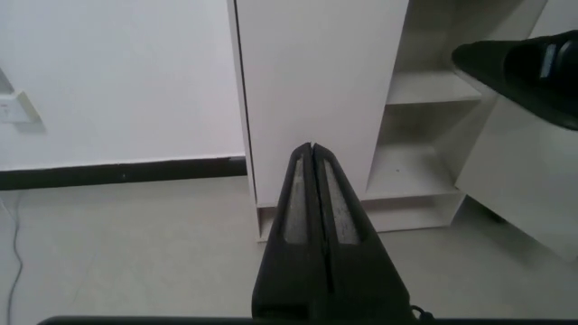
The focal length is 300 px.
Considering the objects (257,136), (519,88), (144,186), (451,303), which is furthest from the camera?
(144,186)

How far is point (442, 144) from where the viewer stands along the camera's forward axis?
0.631 m

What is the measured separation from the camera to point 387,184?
0.596 meters

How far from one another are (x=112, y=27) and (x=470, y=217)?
859 mm

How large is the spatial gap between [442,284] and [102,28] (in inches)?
31.93

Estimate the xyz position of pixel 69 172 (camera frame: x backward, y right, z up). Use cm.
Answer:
(-69.1, -50.9, -1.6)

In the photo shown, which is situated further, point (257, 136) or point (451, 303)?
point (451, 303)

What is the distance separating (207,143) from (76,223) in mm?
337

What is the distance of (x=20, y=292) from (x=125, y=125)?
0.370m

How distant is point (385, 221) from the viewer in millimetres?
668

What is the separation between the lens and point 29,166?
678mm

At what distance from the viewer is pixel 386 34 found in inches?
14.65

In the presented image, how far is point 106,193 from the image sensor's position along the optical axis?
707 mm

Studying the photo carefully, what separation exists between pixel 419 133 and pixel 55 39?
0.778 metres

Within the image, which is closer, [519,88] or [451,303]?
[519,88]

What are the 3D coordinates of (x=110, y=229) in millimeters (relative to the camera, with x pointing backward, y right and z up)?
(-638, -380, -139)

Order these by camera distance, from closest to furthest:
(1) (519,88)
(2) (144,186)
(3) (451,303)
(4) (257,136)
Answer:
(1) (519,88), (4) (257,136), (3) (451,303), (2) (144,186)

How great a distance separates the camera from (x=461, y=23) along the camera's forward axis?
1.777ft

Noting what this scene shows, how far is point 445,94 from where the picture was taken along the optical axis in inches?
20.19

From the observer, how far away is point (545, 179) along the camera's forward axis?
0.417 m

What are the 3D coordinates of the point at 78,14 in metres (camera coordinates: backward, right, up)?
(-0.518, -0.367, 0.269)

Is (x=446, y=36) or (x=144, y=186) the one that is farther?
(x=144, y=186)

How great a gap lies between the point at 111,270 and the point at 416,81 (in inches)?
27.26
